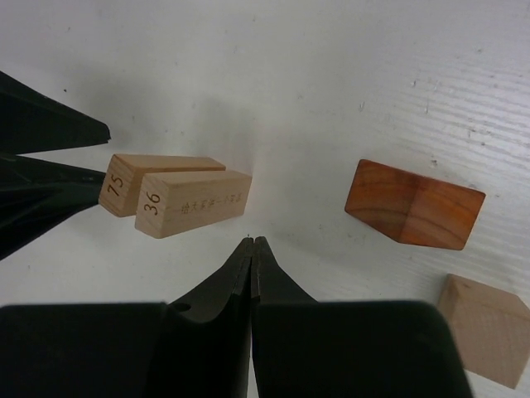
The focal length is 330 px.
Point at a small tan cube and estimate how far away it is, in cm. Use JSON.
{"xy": [489, 319], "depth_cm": 12.9}
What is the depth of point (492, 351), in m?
0.129
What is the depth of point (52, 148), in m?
0.185
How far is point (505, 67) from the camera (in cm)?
14.1
